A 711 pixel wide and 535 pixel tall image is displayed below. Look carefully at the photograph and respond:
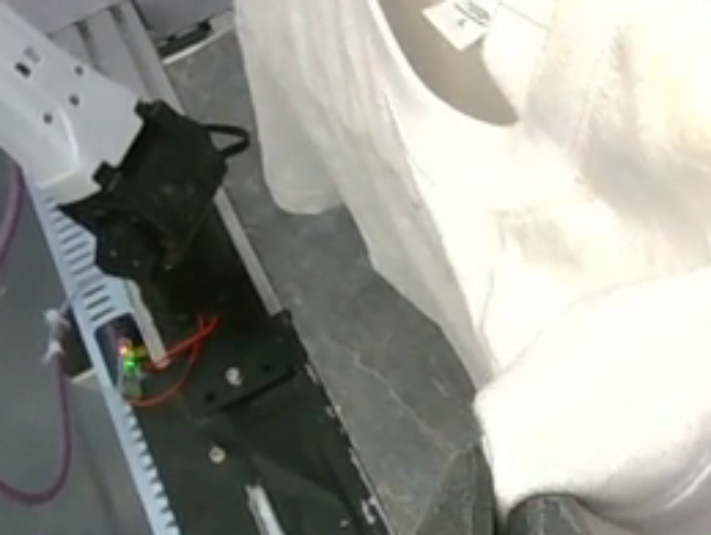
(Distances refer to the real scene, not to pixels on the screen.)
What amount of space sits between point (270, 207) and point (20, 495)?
0.828 feet

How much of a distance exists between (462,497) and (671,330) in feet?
0.119

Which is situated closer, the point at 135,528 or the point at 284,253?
the point at 135,528

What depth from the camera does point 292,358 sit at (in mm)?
697

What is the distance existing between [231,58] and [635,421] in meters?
0.785

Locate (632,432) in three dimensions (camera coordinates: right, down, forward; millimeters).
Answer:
(33, 20, 124)

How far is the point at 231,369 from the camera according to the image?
70.0cm

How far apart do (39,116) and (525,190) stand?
426 mm

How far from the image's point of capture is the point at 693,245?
0.573 ft

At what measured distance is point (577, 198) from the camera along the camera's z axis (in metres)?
0.206

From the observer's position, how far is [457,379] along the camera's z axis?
66.1 cm

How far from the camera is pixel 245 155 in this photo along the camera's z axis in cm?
81.6

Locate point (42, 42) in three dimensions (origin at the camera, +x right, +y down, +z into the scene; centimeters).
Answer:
(-15.9, -11.5, 59.8)

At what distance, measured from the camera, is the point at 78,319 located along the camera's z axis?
2.505ft

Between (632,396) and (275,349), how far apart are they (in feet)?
1.904

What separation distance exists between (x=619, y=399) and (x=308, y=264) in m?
0.619

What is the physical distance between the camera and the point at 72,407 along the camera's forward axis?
2.373 feet

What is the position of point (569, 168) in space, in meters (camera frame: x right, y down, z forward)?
(0.041, -0.019, 0.205)

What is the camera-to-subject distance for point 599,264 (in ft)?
0.658
